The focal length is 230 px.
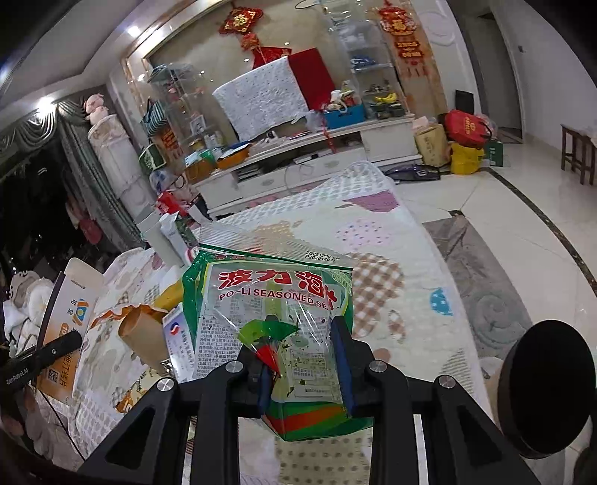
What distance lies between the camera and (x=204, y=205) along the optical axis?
6.723 ft

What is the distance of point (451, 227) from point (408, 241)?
0.935m

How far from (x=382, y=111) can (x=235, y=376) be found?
173.7cm

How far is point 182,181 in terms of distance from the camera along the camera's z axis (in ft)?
6.799

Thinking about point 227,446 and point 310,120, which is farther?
point 310,120

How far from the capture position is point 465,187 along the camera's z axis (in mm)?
1205

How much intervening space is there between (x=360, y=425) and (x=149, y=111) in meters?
2.719

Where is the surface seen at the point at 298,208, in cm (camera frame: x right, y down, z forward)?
(-0.3, -12.8, 50.5)

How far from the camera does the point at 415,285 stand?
0.241 metres

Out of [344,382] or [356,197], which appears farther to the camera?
[356,197]

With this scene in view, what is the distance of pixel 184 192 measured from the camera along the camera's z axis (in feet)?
6.906

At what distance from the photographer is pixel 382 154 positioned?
1.498m

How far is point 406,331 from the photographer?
20.5 centimetres

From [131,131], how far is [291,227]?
9.409ft

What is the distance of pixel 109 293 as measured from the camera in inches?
23.42

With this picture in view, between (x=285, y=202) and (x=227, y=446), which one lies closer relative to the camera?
(x=227, y=446)

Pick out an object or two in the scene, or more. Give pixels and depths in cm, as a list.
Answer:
- green seaweed snack bag (269, 299): 12.0 cm
- brown paper cup (144, 336): 23.7 cm

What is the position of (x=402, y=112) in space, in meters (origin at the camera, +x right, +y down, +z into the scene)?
(0.713, -1.063, 1.228)
